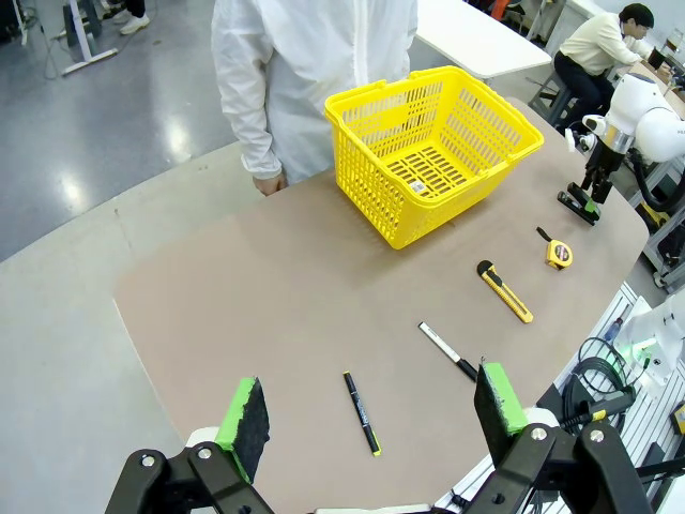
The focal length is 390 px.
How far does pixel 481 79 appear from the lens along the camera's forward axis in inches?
45.26

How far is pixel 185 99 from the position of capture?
216.9cm

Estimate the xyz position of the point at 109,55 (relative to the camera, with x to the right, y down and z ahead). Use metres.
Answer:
(-1.841, -1.640, 2.396)

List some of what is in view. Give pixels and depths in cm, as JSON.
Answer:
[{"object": "pen", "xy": [363, 413], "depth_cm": 53.6}]

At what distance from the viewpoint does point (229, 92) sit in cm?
69.8

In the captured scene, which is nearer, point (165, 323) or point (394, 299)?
point (165, 323)

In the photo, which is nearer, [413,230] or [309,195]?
[413,230]

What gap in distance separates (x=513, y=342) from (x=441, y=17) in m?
1.316

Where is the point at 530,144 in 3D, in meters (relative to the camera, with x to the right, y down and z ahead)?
(0.365, -0.224, 0.661)

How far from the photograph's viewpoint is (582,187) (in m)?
0.808

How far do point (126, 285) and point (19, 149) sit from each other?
7.415 ft

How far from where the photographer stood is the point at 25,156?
5.914 feet

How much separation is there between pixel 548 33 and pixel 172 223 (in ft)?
11.973

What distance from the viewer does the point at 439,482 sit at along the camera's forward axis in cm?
50.0

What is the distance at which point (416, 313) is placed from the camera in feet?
2.092

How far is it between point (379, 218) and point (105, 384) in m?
1.296

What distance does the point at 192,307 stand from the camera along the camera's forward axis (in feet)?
1.937

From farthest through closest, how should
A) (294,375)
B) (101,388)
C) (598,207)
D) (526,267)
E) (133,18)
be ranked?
(133,18) → (101,388) → (598,207) → (526,267) → (294,375)
